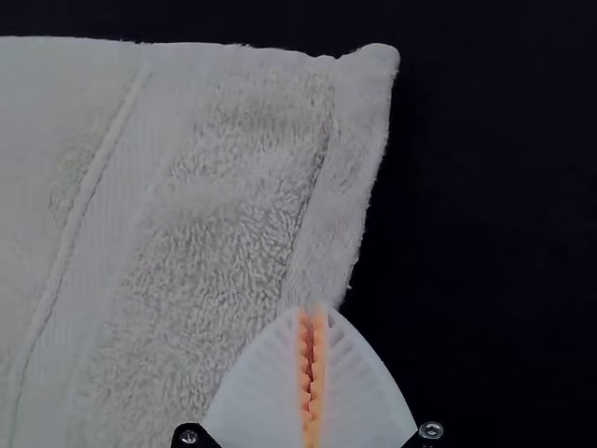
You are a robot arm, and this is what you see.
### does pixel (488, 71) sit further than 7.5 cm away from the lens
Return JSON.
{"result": true}

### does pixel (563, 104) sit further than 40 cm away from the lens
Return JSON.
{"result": false}

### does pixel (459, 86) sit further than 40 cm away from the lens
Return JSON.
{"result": false}

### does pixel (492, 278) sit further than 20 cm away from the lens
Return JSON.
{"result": false}

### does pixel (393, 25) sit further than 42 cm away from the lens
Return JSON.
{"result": false}

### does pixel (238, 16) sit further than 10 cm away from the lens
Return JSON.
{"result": true}

